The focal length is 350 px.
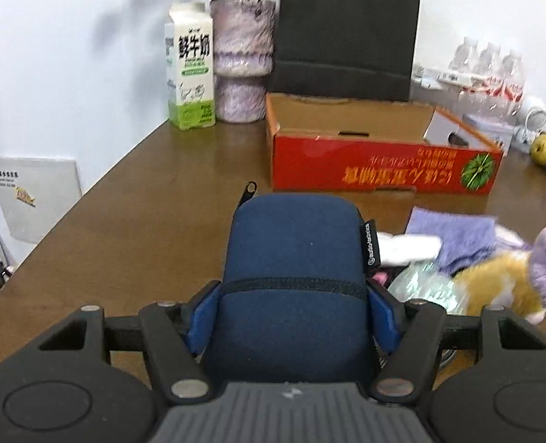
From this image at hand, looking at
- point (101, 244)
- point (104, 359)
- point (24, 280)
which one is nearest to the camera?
point (104, 359)

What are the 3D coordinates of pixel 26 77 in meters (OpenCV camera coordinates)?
(-0.705, -0.390, 0.744)

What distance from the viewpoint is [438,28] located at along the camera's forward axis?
0.61 m

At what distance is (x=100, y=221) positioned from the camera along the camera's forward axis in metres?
0.36

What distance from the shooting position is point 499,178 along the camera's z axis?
504mm

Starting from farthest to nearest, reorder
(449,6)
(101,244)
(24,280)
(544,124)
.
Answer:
1. (544,124)
2. (449,6)
3. (101,244)
4. (24,280)

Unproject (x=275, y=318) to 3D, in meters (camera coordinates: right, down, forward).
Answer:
(0.001, 0.035, 0.125)

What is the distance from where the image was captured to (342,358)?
0.12 meters

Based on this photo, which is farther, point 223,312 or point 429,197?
point 429,197

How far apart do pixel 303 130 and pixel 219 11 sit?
26.9cm

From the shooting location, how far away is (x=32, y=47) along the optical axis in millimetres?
698

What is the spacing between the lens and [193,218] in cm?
37.2

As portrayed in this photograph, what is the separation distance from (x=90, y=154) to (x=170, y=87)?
1.346 ft

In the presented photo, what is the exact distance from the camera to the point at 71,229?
1.126 feet

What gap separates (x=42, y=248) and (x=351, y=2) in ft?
1.96

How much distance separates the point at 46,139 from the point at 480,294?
106.4 cm

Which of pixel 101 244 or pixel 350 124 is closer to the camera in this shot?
pixel 101 244

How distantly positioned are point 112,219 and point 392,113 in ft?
1.66

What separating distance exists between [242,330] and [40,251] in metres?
0.29

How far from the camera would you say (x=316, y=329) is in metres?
0.12

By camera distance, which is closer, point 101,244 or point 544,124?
point 101,244

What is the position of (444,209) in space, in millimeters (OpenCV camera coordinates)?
(217, -13, 406)

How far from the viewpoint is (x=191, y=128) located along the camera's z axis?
62.3cm
